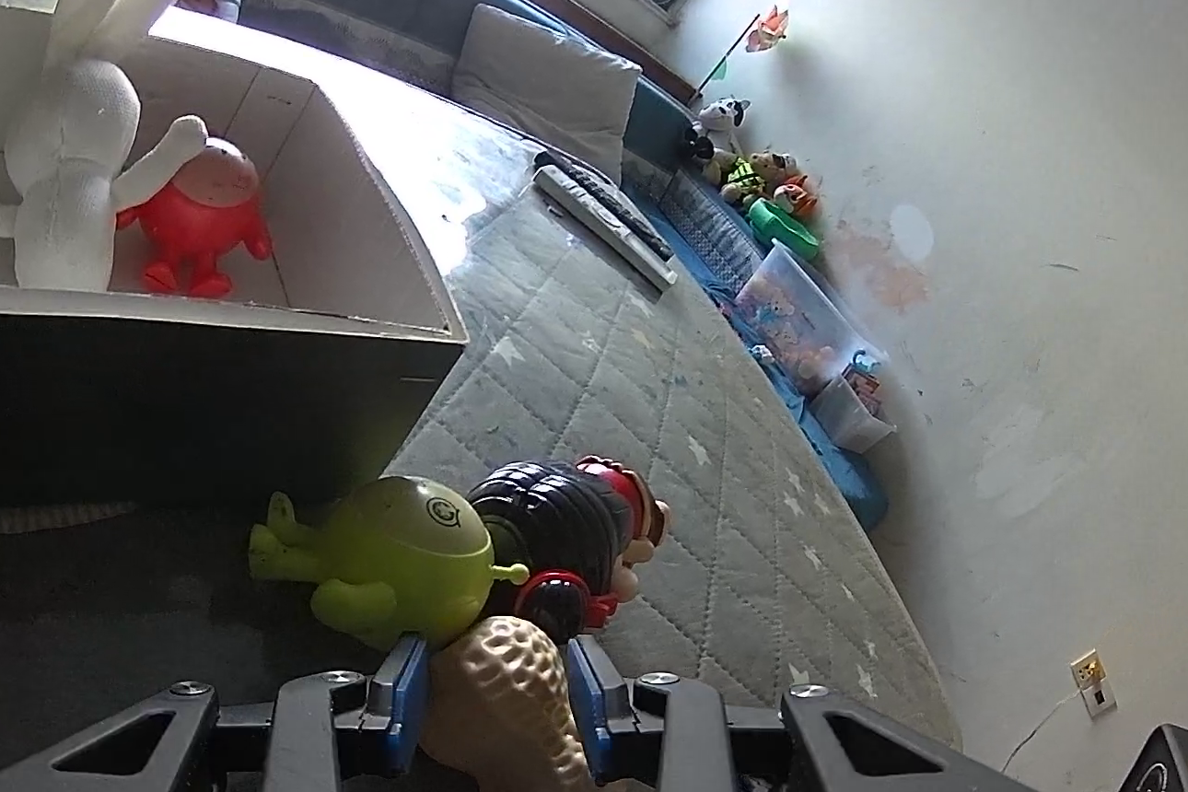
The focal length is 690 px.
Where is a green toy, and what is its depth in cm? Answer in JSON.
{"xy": [403, 564], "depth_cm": 16.4}
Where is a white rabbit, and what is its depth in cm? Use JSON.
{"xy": [76, 141], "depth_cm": 17.0}
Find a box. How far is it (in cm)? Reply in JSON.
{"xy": [348, 159], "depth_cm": 23.9}
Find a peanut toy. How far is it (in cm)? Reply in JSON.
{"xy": [514, 712], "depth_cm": 15.2}
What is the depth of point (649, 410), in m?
0.404
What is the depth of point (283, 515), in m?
0.181
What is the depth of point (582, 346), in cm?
40.4
